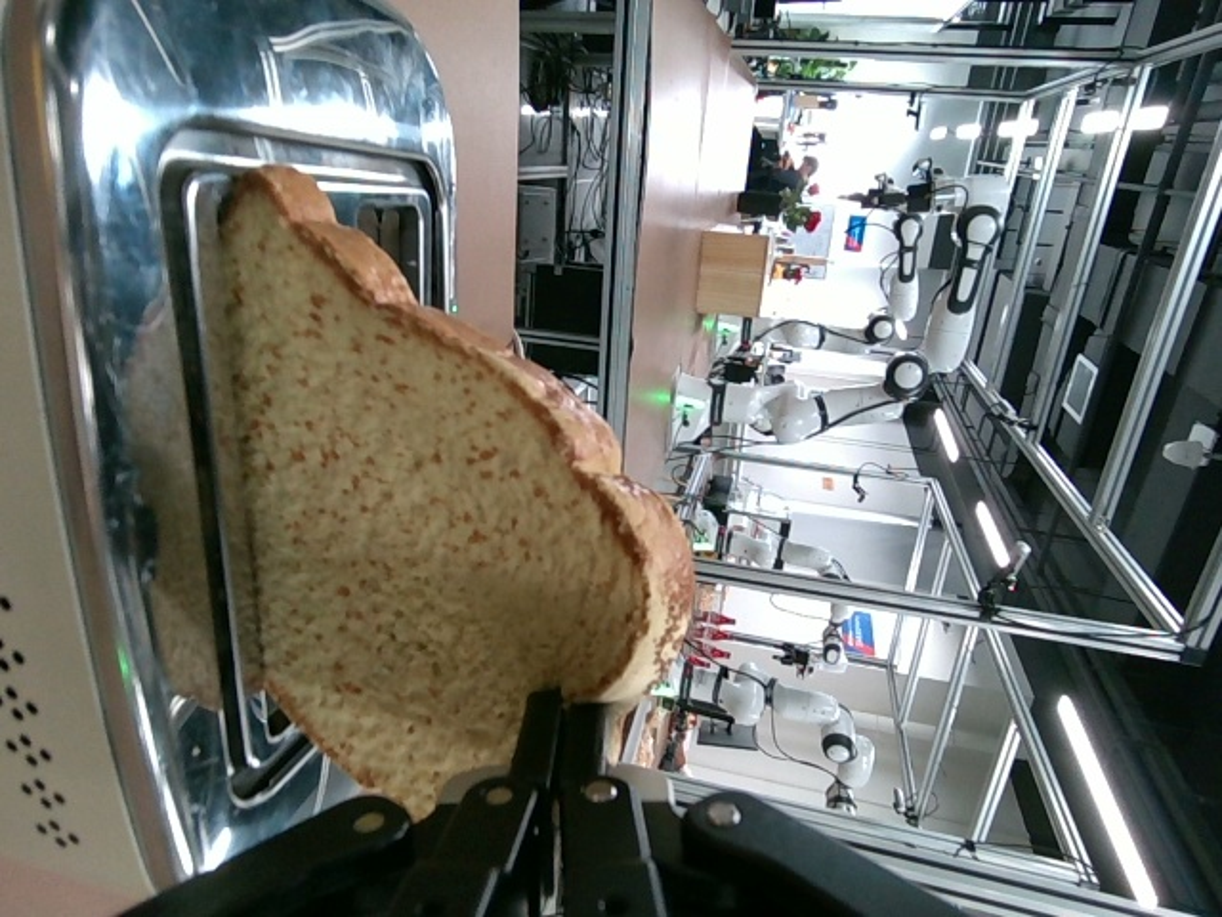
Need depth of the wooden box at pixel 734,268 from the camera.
About 233 centimeters.

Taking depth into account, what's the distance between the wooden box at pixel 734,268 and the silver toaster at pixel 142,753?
About 232 centimeters.

